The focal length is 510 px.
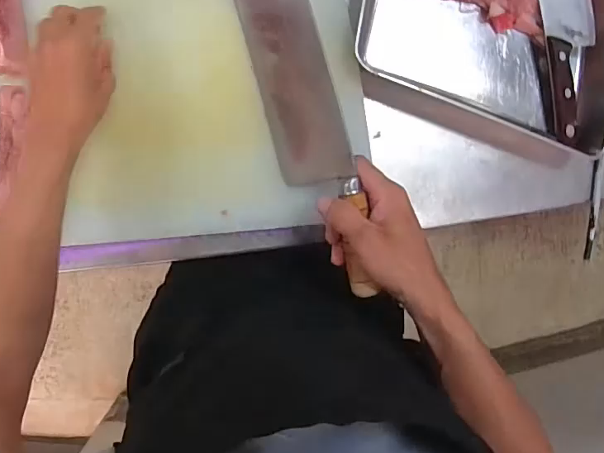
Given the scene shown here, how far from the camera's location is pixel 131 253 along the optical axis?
53.0 centimetres

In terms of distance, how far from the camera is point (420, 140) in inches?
21.34

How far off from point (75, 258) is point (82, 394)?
43.16 inches

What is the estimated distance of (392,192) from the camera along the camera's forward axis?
1.401 feet

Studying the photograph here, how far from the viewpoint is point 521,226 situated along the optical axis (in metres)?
1.450

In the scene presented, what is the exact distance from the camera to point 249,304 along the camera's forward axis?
1.644 ft

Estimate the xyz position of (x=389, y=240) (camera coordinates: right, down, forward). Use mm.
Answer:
(72, 11, 411)

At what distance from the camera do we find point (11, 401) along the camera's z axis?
0.330m

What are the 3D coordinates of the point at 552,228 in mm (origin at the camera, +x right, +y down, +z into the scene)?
(802, 14, 1459)

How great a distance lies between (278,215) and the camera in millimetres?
509

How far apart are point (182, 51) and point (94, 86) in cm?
10.5

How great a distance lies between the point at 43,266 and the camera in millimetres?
378

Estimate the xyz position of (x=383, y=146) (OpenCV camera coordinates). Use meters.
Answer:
(0.090, -0.083, 0.539)

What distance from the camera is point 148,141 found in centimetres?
48.8
